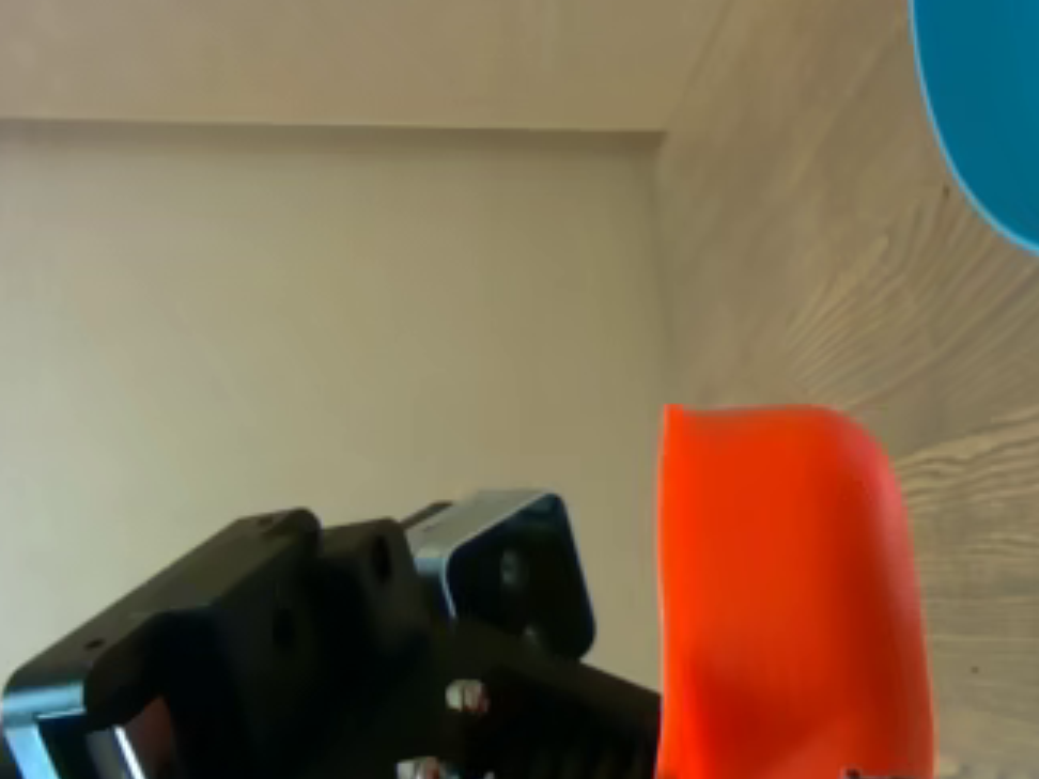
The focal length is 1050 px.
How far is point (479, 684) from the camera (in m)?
0.164
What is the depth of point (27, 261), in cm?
83.0
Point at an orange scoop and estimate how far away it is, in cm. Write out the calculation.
Location: (793, 629)
Edges: (665, 661), (925, 661)
Apparent size = 925 - 665 = 260 px
Physical size: about 3.0 cm
Distance from the camera = focal length * physical size / apparent size = 1050 * 3.0 / 260 = 12.1 cm
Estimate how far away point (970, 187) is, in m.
0.289
